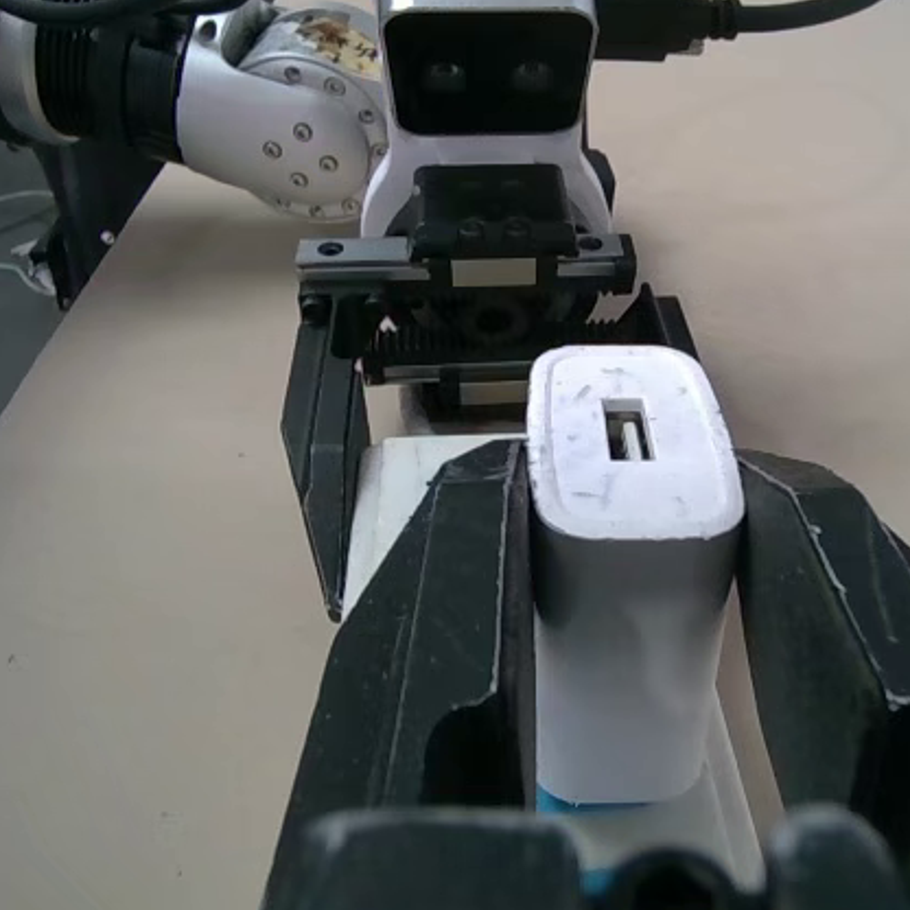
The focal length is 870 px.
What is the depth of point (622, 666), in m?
0.097
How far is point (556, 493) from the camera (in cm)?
9.0
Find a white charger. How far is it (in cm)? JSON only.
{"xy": [631, 462], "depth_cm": 9.4}
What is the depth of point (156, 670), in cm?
17.5
